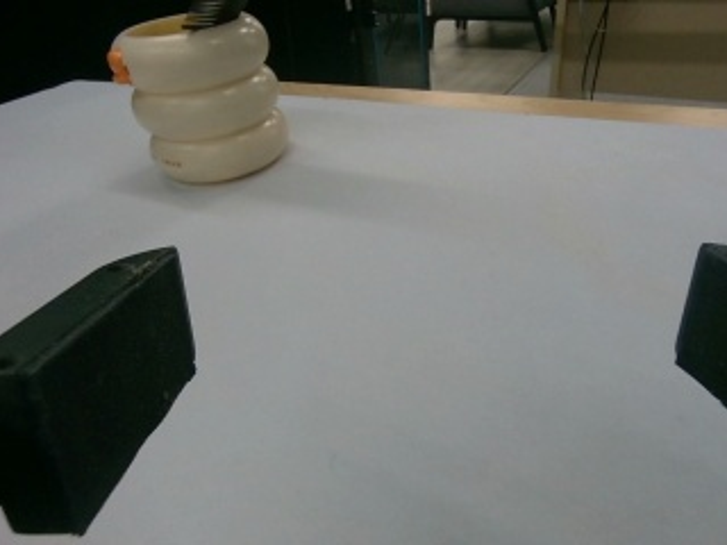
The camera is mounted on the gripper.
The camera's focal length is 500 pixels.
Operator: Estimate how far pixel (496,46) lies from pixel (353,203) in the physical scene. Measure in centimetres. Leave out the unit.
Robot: 341.0
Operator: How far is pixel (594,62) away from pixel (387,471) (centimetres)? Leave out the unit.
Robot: 148.9
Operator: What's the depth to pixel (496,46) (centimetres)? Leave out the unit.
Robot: 325.4
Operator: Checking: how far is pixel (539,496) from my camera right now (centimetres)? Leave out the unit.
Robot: 14.9
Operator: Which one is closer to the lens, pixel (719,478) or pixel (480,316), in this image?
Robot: pixel (719,478)
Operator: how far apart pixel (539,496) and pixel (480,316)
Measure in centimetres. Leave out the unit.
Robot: 8.4
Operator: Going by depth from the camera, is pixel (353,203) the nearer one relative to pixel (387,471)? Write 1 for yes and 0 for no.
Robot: 0
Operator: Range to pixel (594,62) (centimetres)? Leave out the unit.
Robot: 133.8
